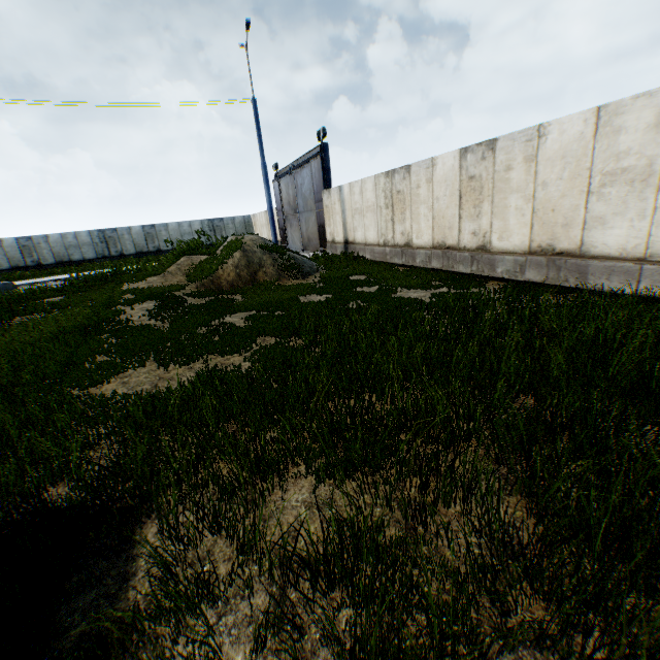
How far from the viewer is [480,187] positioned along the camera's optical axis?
943 cm

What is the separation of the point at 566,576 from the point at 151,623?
8.55 ft

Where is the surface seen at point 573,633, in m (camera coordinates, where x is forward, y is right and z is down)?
(1.79, 1.32, 1.65)

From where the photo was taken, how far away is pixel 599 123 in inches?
259

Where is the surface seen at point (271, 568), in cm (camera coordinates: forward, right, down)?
(218, -38, 158)

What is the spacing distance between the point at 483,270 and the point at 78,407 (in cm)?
1008

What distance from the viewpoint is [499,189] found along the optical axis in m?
8.88

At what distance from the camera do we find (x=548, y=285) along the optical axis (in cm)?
833

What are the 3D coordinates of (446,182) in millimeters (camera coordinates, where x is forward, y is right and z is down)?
(10547, 3708, -4730)

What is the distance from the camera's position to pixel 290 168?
23.5m

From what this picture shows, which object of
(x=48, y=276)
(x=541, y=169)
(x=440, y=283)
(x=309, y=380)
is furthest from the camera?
(x=48, y=276)

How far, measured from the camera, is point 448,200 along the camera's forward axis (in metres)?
10.6

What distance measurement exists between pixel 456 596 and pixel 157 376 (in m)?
5.20

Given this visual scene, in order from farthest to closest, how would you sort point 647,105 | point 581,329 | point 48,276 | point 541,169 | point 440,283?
point 48,276 → point 440,283 → point 541,169 → point 647,105 → point 581,329

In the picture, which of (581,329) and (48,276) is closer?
(581,329)

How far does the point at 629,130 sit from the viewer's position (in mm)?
6176

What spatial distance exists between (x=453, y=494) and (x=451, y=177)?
10.1m

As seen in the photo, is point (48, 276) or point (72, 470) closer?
point (72, 470)

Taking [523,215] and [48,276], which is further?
[48,276]

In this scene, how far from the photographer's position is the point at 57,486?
3.32 meters

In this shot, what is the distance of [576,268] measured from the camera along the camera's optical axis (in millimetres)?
7500

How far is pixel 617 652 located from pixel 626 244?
300 inches

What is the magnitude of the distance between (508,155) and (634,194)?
3.10 metres
